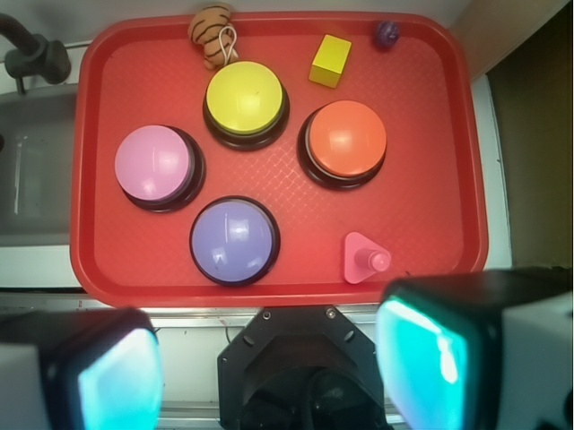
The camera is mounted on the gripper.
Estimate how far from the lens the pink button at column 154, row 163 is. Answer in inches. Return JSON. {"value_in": 10.5}
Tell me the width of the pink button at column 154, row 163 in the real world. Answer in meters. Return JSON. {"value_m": 0.069}
